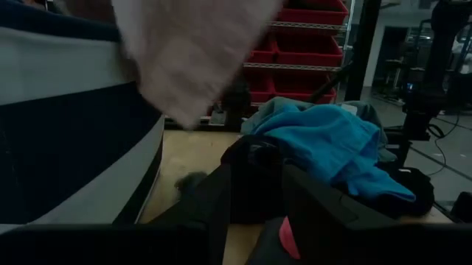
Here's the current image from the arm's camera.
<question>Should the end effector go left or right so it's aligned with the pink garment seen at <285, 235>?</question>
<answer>right</answer>
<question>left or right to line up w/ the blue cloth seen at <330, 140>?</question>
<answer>right</answer>
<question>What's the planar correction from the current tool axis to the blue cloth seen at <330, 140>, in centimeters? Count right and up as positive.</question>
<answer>(13.2, -7.8)</answer>
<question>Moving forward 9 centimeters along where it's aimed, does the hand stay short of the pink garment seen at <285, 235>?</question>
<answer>yes</answer>
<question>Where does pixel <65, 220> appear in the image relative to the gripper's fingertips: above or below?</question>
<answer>below</answer>
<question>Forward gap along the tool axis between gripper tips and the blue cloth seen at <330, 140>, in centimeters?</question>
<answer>24.9</answer>
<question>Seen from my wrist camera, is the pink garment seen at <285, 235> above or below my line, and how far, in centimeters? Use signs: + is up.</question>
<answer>-14.4</answer>
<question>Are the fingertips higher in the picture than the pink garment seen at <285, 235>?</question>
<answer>yes</answer>
